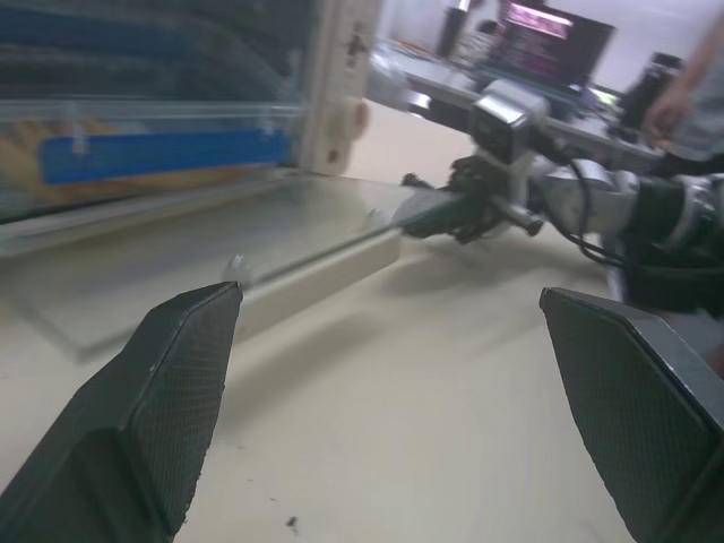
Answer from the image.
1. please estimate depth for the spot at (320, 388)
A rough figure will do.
Around 233 millimeters
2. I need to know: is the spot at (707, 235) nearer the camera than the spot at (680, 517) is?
No
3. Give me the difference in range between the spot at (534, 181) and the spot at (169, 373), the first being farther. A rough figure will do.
Around 305 millimeters
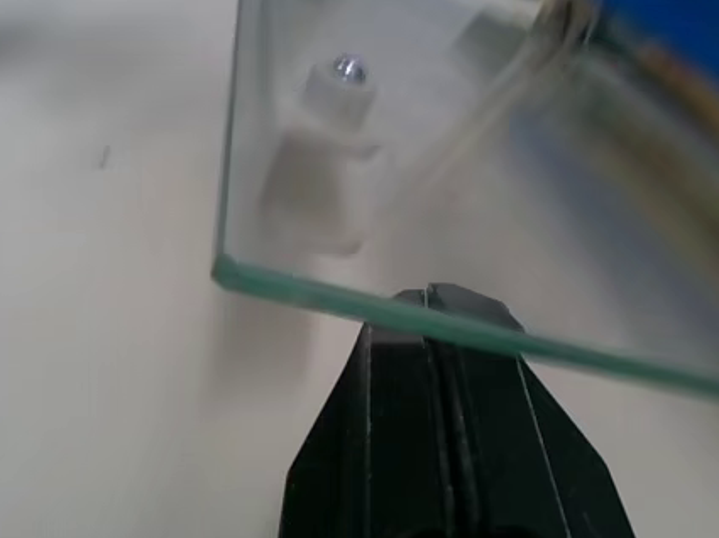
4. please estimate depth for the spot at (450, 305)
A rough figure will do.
Around 78 millimeters
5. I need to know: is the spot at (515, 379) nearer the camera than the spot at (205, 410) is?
Yes
